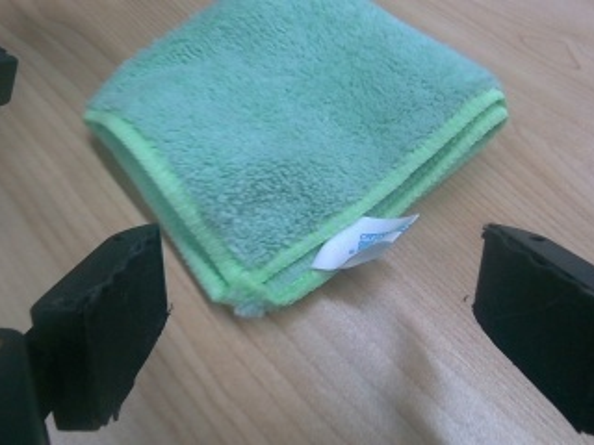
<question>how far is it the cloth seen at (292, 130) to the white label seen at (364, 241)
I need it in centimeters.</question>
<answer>4.9 centimeters</answer>
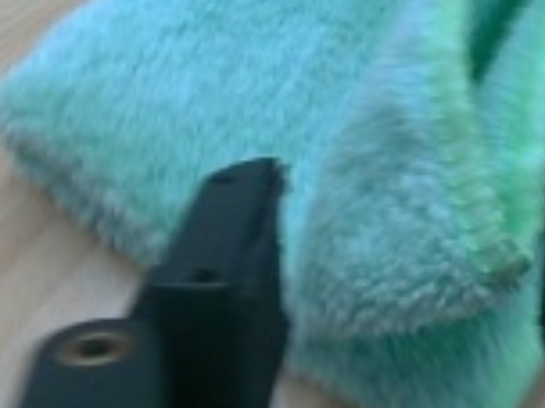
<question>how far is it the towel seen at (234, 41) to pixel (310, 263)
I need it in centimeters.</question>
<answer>6.3 centimeters</answer>
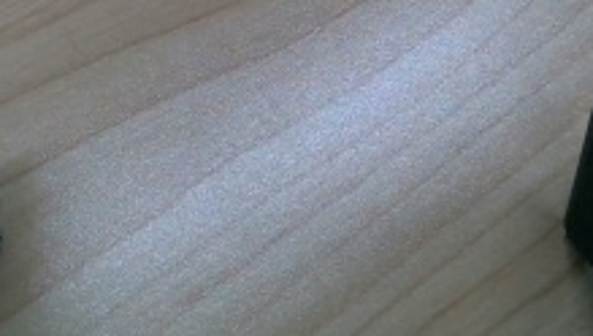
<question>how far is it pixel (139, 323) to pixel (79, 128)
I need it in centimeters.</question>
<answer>3.4 centimeters</answer>
